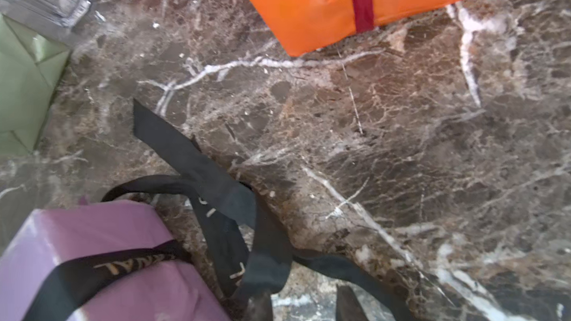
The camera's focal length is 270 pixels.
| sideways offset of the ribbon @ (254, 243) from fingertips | left 1.0in |
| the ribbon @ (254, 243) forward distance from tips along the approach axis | 1.5in |
